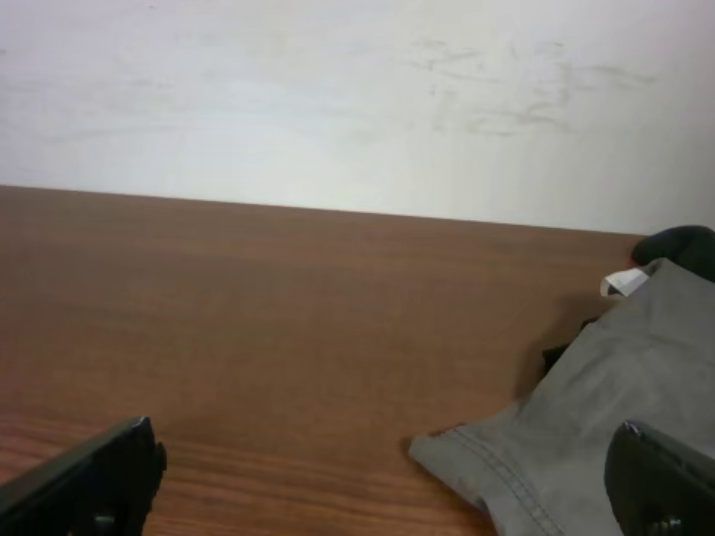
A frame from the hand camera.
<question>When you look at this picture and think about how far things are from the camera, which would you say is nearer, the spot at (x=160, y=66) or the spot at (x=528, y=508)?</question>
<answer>The spot at (x=528, y=508).</answer>
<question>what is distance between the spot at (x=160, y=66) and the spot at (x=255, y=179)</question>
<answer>17.1 cm.</answer>
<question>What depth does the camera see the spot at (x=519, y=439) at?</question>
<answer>29.6 cm.</answer>
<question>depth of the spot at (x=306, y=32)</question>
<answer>55.0 cm.</answer>
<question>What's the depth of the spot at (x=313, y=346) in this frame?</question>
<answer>39.7 cm.</answer>
